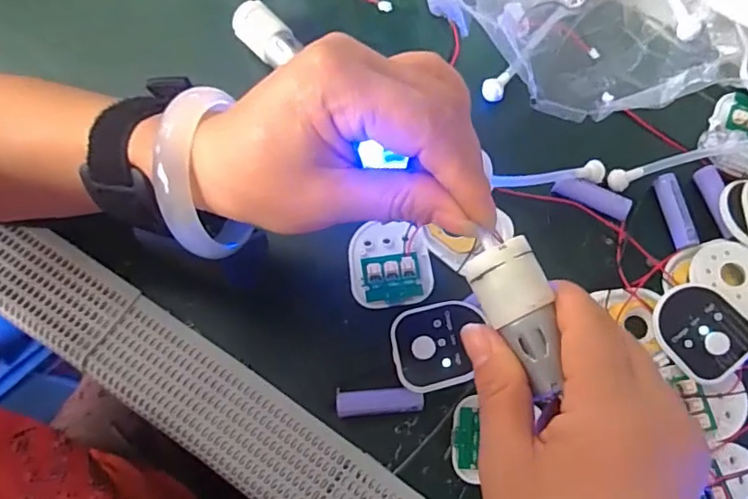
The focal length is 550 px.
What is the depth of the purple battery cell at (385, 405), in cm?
31.9
